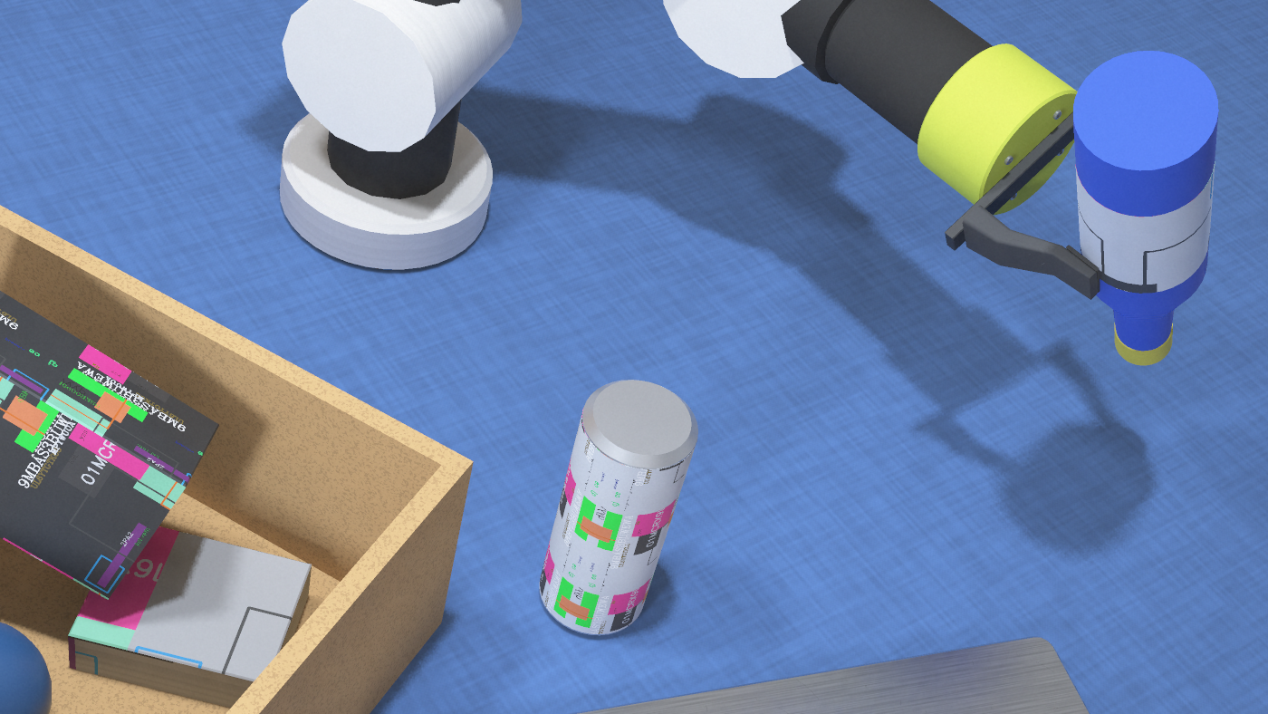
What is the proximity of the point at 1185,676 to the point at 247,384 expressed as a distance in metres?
0.501

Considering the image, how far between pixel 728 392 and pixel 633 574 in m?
0.195

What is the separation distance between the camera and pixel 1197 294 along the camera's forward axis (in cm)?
117.4

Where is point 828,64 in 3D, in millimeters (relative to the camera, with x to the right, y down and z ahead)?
(102, -154, 964)

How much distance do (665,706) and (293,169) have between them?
0.384m

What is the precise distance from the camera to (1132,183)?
783 millimetres

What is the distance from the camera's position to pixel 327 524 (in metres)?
0.864

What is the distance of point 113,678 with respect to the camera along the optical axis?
0.825 m

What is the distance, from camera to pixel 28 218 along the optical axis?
102.1 cm

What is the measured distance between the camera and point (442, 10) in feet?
3.138

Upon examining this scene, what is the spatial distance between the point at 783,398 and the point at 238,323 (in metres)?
0.305

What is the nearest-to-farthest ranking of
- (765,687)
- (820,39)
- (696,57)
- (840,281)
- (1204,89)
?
1. (1204,89)
2. (765,687)
3. (820,39)
4. (840,281)
5. (696,57)

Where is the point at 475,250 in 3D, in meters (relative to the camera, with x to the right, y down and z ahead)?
(-0.093, -0.062, 1.073)

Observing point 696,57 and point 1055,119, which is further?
point 696,57

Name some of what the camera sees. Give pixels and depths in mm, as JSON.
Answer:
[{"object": "can", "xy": [617, 505], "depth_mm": 823}, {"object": "bottle", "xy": [1146, 190], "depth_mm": 786}]

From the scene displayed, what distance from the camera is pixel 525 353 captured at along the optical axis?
3.354 ft

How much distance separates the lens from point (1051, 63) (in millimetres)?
1329

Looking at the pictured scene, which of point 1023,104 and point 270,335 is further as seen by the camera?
point 270,335
